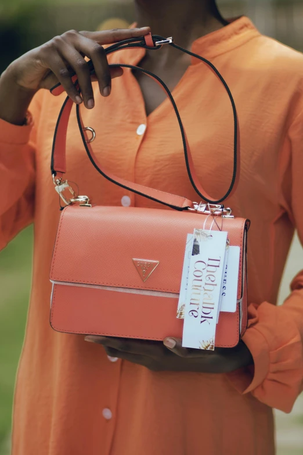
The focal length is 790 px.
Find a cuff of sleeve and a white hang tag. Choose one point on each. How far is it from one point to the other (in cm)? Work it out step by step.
Cuff of sleeve: at (259, 366), depth ≈ 89.1 cm
White hang tag: at (204, 289), depth ≈ 83.0 cm
Difference across the image ≈ 11.2 cm
Depth difference = 89.1 - 83.0 = 6.1 cm
Straight-line distance = √(difference across the image² + depth difference²) = √(11.2² + 6.1²) = 12.8 cm
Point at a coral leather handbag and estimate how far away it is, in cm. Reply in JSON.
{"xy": [133, 243], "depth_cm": 85.6}
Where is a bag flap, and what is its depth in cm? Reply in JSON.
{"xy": [129, 247], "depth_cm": 85.6}
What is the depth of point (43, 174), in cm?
96.6
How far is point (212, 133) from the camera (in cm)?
92.0
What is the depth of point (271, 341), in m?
0.897
